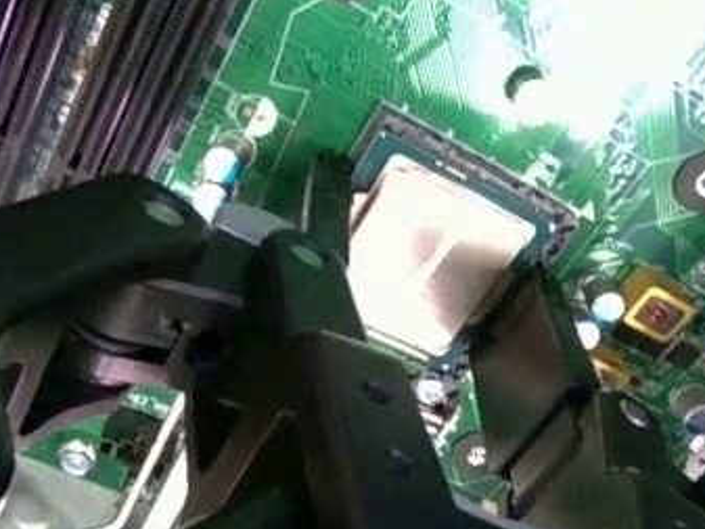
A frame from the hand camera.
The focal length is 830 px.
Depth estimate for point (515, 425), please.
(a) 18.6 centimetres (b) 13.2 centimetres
(b) 13.2 centimetres
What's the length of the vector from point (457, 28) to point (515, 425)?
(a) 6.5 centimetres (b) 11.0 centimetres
(a) 6.5 centimetres
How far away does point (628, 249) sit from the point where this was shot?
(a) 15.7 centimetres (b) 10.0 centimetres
(a) 15.7 centimetres
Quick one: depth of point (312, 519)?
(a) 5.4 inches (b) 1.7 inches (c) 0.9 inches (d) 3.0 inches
(d) 3.0 inches
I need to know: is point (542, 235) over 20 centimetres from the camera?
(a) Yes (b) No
(b) No
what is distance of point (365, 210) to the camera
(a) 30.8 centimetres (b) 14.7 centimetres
(b) 14.7 centimetres
